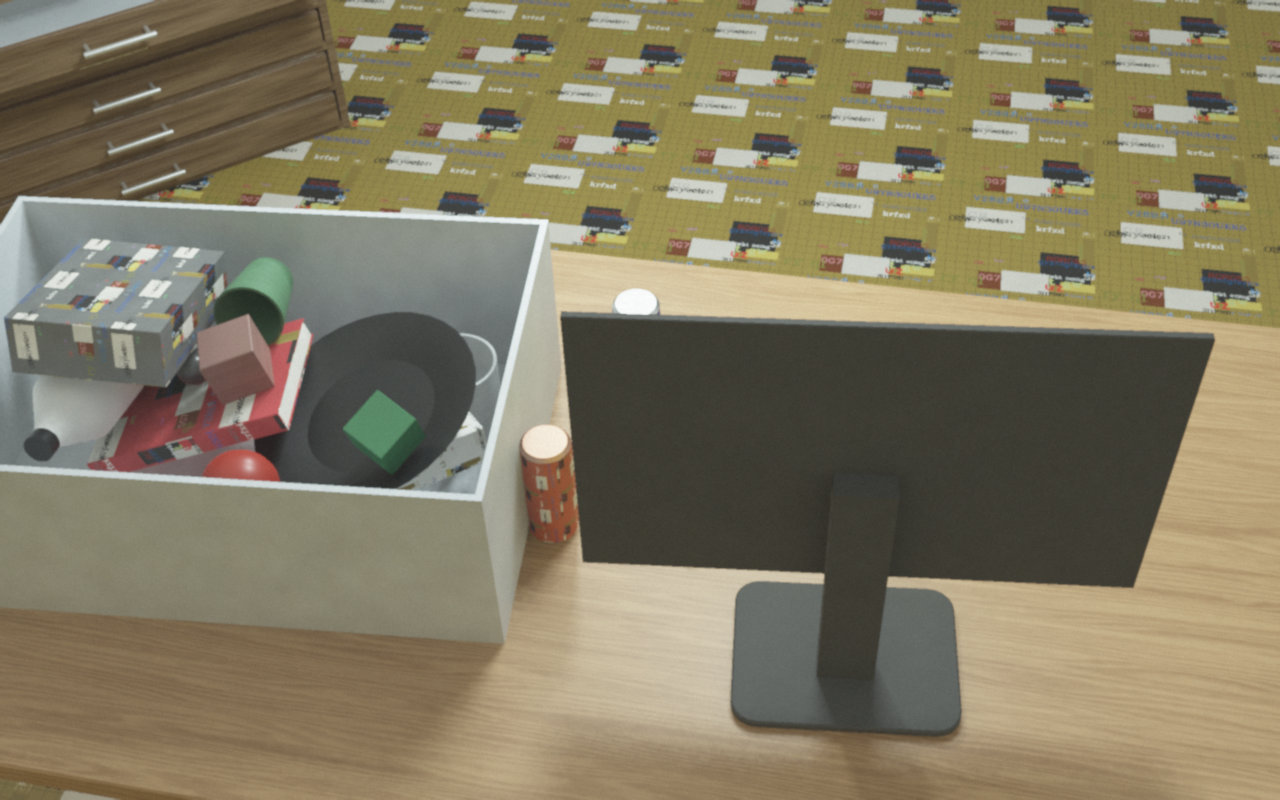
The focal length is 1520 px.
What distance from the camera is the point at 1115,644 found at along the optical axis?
4.938 feet

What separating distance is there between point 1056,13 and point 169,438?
2514 mm

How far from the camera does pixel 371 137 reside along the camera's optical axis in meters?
3.185

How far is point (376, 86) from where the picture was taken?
10.879 feet

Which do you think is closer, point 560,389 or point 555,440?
point 555,440

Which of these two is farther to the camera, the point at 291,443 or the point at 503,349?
the point at 503,349

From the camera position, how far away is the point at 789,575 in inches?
62.08

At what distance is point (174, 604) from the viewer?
1541 millimetres

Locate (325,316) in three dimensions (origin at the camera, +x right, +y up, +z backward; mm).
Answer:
(-367, 98, -1779)

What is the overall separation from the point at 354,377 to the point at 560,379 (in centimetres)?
26.4

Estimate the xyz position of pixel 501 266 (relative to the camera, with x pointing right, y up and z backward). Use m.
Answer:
(-0.154, 0.148, -1.693)

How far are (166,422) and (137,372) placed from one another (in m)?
0.104

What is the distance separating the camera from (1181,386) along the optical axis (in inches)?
47.12

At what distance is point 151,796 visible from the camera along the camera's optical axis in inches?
56.36

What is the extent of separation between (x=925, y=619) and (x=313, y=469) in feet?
2.099

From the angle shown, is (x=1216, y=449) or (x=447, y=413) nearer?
(x=447, y=413)

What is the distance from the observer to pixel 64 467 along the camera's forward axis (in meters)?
1.710
